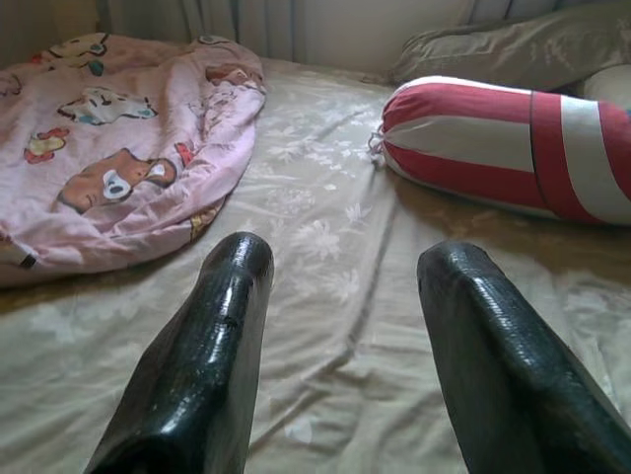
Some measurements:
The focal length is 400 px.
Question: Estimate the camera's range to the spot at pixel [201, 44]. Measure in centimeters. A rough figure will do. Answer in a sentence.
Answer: The distance from the camera to the spot at pixel [201, 44] is 112 centimeters.

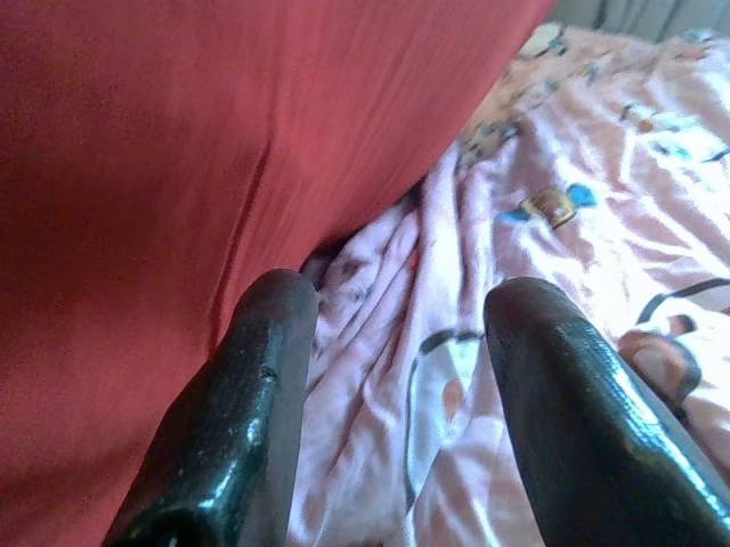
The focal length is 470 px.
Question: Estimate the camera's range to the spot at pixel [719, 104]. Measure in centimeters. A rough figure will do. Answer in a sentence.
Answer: The distance from the camera to the spot at pixel [719, 104] is 85 centimeters.

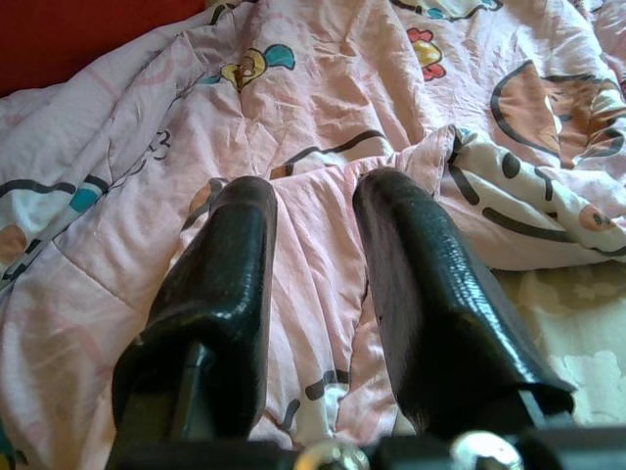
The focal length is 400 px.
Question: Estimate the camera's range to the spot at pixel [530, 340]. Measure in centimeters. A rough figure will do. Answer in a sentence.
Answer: The distance from the camera to the spot at pixel [530, 340] is 7 centimeters.

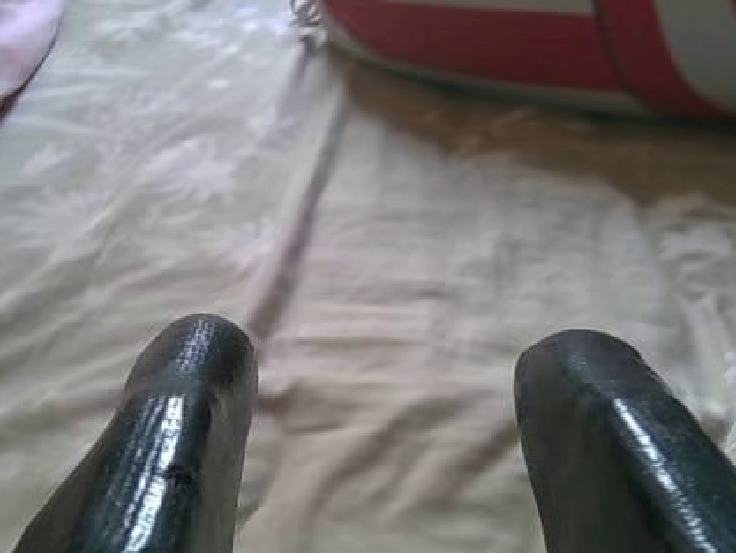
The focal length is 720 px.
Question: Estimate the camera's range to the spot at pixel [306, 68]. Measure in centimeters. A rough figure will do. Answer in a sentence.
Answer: The distance from the camera to the spot at pixel [306, 68] is 72 centimeters.

